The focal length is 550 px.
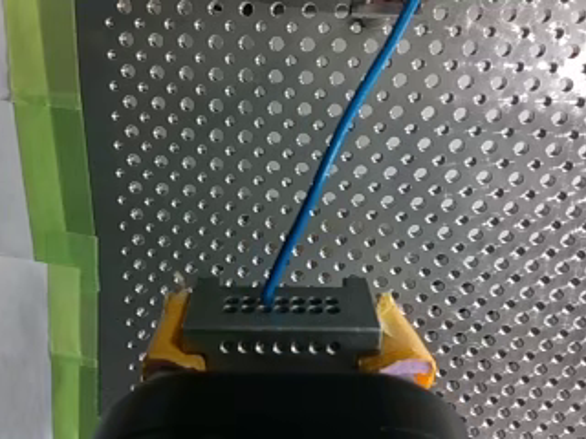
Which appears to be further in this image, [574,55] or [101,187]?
[101,187]

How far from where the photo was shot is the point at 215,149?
38.1 cm

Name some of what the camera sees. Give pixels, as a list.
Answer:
- dark grey connector (281, 317)
- blue cable (323, 174)

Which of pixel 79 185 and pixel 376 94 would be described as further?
pixel 79 185

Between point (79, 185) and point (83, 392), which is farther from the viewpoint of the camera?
point (83, 392)

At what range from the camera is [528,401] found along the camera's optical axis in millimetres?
419

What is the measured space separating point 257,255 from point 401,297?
110 mm

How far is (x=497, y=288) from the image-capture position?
15.52 inches

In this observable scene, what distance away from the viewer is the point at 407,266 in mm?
395

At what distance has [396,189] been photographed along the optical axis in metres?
0.379

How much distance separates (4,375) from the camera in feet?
1.506

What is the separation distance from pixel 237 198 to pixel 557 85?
8.57 inches

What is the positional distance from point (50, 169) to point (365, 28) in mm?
240

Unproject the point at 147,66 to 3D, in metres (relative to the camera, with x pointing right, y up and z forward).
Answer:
(-0.097, 0.102, 0.368)

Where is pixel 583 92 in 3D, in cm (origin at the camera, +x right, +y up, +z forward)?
(17.9, 7.8, 35.1)

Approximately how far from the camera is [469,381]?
16.46 inches

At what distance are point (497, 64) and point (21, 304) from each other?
39.0cm

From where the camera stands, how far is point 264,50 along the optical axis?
35.9cm
